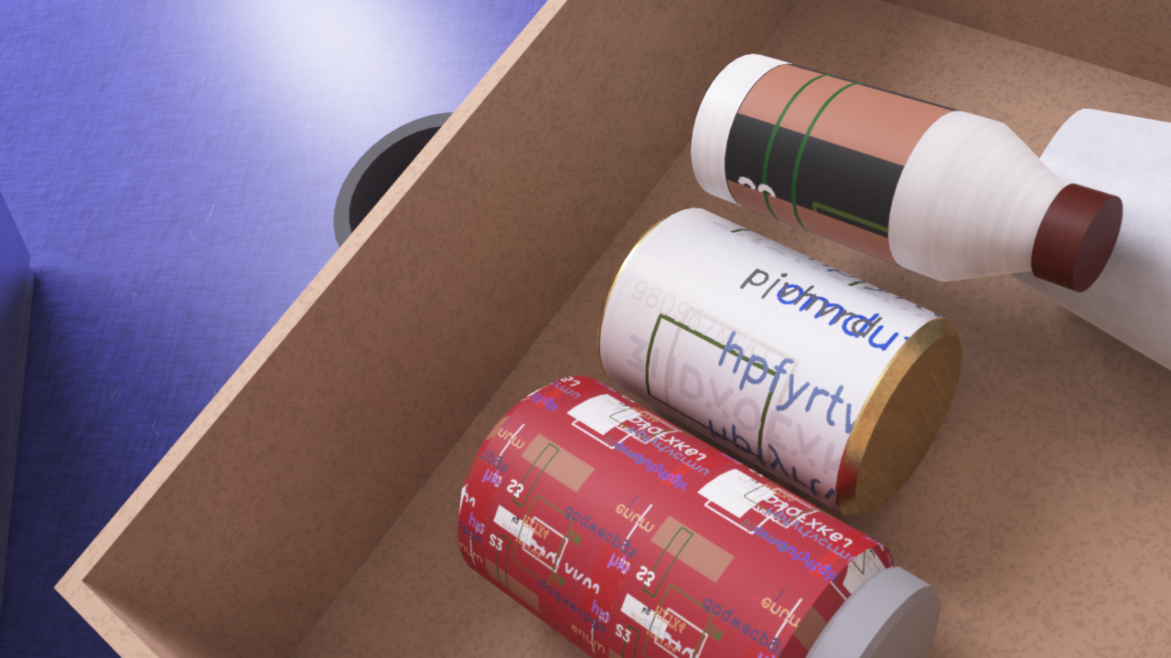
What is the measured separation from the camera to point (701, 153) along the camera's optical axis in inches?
16.42

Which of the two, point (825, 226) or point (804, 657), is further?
point (825, 226)

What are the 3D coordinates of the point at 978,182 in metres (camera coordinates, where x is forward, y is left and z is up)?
(0.356, -0.116, 0.044)

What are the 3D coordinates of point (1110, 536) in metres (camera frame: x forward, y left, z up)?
(0.397, -0.173, -0.069)

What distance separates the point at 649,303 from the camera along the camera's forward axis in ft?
1.361

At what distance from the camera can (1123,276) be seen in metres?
0.371

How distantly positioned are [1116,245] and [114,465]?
43.4cm

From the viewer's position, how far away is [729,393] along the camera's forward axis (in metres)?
0.398

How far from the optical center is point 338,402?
0.432m

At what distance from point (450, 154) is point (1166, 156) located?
0.763ft

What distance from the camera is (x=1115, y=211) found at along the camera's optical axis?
0.354m

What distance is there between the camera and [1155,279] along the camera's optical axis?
1.194ft

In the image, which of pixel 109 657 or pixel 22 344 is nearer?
pixel 109 657

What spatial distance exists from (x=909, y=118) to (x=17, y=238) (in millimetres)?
463

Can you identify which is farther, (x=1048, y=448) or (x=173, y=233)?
(x=173, y=233)

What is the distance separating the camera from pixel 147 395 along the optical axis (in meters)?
0.571

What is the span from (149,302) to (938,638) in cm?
40.9

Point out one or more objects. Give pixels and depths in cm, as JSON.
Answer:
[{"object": "can", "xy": [779, 357], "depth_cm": 38.7}]
